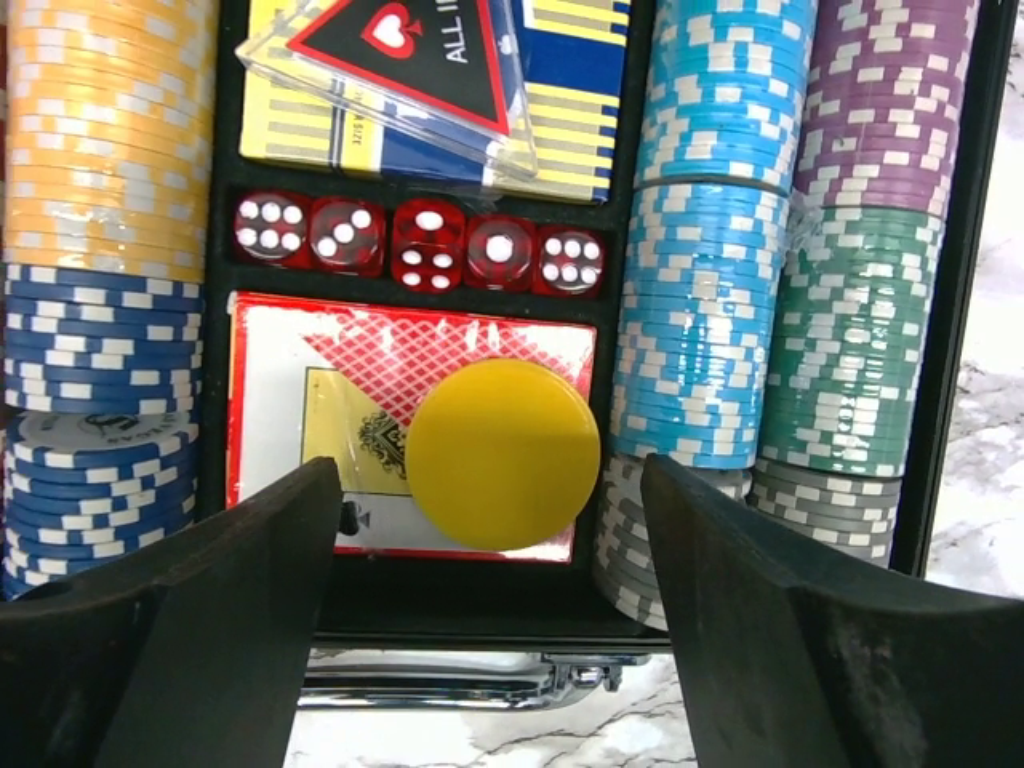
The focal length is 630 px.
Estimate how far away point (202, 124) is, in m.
0.14
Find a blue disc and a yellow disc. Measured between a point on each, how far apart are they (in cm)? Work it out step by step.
Blue disc: pixel (37, 308), depth ≈ 12.9 cm
Yellow disc: pixel (503, 444), depth ≈ 15.8 cm
Gap across the image ≈ 10.1 cm
Depth gap = 15.8 - 12.9 = 2.9 cm
Straight-line distance = √(gap across the image² + depth gap²) = √(10.1² + 2.9²) = 10.5 cm
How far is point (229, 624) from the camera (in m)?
0.09
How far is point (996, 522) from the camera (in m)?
0.22
